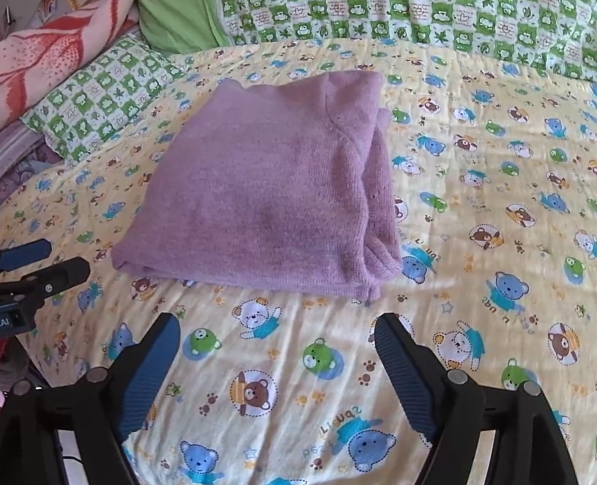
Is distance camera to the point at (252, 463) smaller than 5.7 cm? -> no
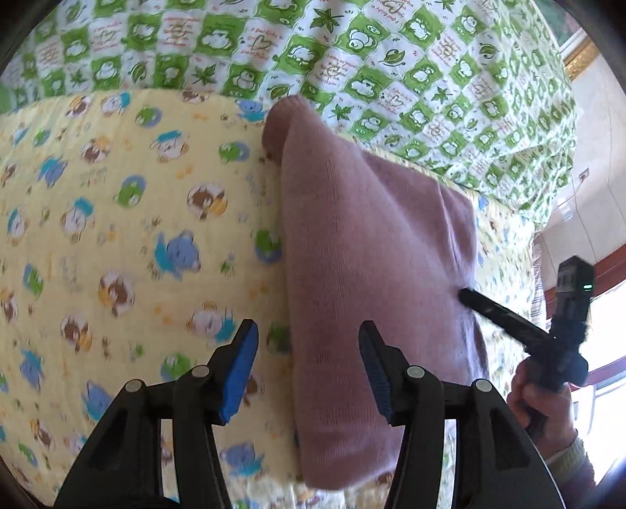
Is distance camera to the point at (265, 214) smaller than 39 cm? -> yes
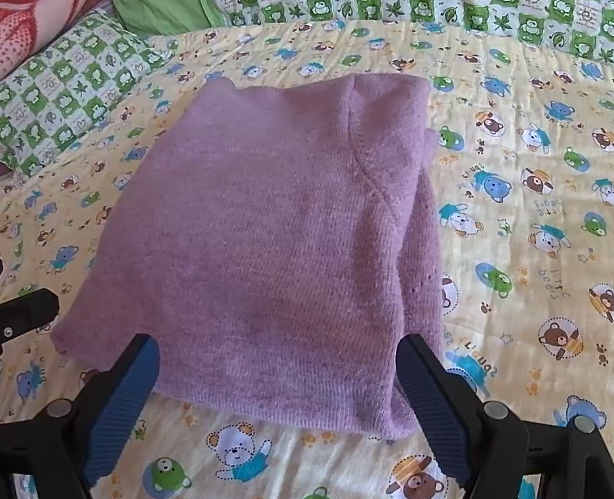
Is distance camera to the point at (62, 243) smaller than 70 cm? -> yes
